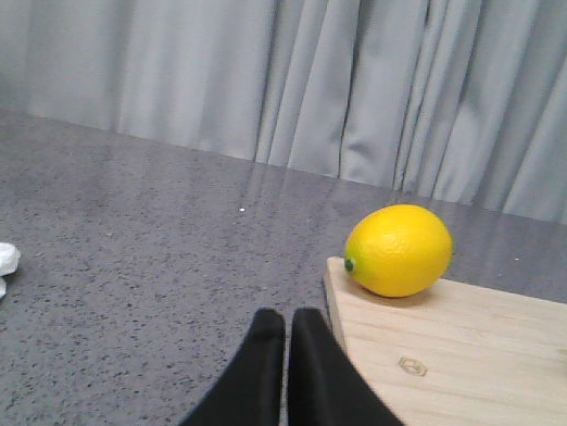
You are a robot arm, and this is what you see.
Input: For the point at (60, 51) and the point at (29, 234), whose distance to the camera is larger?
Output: point at (60, 51)
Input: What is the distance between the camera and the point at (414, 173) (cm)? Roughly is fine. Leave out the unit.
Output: 77
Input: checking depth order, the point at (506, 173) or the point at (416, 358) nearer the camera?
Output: point at (416, 358)
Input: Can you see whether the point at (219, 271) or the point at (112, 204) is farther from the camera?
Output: point at (112, 204)
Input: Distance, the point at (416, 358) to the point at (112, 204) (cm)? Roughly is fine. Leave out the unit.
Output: 30
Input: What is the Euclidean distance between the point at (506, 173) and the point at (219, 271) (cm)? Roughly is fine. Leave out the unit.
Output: 54
